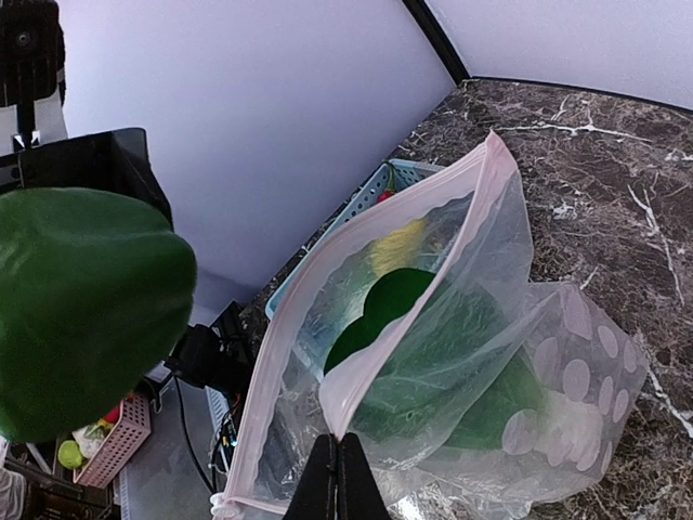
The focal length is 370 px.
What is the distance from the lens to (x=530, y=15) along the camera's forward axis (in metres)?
0.465

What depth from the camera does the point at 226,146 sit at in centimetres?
63.4

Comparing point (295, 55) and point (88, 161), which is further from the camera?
point (295, 55)

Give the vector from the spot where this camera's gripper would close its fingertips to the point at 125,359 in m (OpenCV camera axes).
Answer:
(-0.067, -0.021, 0.008)

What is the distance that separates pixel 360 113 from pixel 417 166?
284 millimetres

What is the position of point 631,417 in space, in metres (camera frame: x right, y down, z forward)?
(0.255, 0.136, 0.230)

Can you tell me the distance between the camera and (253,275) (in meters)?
0.754

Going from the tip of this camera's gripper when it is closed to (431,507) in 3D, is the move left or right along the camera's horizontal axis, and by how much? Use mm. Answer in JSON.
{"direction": "right", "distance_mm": 92}

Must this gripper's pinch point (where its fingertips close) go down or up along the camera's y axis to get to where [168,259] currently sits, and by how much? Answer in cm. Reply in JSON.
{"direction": "up", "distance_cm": 5.2}

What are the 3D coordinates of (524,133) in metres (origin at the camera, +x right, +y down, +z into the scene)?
(0.297, -0.200, 0.511)

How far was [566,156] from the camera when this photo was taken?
433mm

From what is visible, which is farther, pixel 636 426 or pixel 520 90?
pixel 520 90

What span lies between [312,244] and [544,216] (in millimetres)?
436

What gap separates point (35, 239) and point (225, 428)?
1.828ft

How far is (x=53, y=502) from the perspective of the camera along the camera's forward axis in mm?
1891

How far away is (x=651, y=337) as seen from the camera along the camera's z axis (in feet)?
0.833

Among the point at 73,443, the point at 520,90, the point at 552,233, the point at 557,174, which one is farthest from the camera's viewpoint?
the point at 73,443

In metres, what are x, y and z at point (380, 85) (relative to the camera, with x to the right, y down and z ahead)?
(0.091, -0.363, 0.707)

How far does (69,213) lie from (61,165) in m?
0.091

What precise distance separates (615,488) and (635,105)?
499mm

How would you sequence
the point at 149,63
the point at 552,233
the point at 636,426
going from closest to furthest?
the point at 636,426 → the point at 552,233 → the point at 149,63

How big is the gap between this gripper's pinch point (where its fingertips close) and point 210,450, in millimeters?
555

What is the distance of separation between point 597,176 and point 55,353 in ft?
1.727

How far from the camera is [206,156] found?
2.048ft

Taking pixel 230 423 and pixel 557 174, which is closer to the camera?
pixel 557 174

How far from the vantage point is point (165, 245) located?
0.110m

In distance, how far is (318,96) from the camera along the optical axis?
0.667 metres
